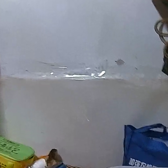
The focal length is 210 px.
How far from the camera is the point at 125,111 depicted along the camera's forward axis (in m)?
0.915

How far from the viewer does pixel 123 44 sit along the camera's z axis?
904 millimetres

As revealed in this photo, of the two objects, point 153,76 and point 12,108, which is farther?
point 12,108

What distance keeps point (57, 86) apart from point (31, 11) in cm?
40.4

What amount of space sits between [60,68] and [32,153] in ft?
1.389

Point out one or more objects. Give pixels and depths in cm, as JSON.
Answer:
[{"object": "royal-blue bag", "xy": [152, 147], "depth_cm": 76.3}, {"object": "yellow tin", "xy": [5, 155], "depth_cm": 86.4}]

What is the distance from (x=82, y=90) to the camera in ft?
3.095

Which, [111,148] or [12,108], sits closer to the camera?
[111,148]

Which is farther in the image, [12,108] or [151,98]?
[12,108]

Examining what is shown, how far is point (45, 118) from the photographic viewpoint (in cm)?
98.2

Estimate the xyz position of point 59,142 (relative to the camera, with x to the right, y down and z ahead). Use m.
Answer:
(-0.126, 0.276, 0.977)

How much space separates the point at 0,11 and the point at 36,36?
0.283m

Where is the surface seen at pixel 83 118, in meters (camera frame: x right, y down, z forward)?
(-0.002, 0.159, 0.949)

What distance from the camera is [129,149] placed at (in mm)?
821

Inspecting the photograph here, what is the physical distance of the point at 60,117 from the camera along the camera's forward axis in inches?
38.10

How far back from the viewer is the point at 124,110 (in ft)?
3.003

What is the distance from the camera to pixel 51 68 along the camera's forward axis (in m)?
0.966

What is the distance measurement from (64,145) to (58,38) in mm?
506
